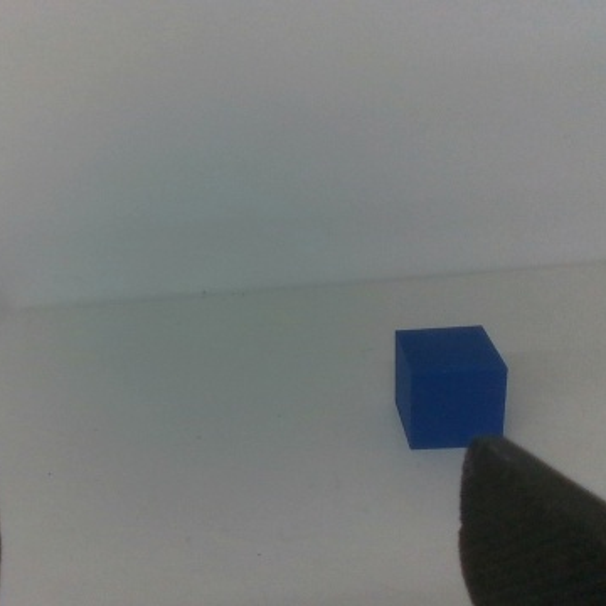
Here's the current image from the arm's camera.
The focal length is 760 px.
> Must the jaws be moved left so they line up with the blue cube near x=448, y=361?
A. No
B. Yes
A. No
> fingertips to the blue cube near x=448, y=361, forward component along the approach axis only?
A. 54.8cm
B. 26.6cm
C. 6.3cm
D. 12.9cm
B. 26.6cm
